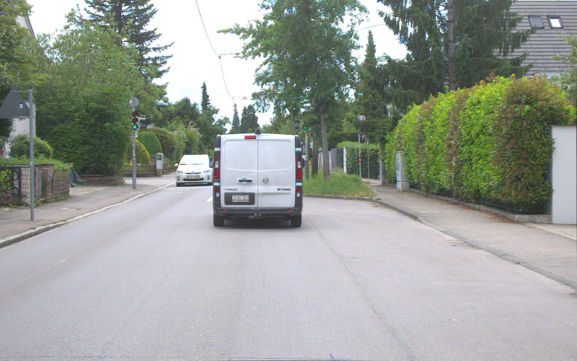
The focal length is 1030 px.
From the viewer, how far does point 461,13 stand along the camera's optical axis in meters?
44.4

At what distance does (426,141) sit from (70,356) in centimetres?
2613

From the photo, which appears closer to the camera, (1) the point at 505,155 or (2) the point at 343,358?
(2) the point at 343,358

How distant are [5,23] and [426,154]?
14344mm

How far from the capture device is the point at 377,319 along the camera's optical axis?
9.84 m

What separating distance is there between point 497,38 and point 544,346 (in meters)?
35.2

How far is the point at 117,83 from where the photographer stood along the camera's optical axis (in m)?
47.7

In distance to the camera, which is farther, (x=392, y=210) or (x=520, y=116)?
(x=392, y=210)

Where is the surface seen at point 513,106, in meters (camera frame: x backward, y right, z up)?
(-22.02, 4.86, 1.49)

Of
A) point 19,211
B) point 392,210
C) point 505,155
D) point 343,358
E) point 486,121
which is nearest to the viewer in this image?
point 343,358

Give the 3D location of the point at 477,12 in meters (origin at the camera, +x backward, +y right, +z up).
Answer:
(-41.37, 7.66, 6.57)

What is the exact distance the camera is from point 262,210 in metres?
20.3

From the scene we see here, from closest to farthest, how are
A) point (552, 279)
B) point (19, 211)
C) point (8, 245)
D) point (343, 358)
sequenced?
point (343, 358)
point (552, 279)
point (8, 245)
point (19, 211)

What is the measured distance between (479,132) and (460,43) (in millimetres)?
19542

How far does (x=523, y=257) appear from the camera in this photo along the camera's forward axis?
15751 millimetres

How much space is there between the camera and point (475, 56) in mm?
41115

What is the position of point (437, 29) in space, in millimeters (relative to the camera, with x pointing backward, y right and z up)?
(-41785, 6108, 5925)

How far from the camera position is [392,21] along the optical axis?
1808 inches

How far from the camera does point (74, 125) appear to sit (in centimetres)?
4690

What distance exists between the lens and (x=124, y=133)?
46.7 meters

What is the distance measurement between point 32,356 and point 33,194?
844 inches

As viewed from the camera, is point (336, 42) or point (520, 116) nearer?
point (520, 116)

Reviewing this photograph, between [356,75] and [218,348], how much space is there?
97.4 feet
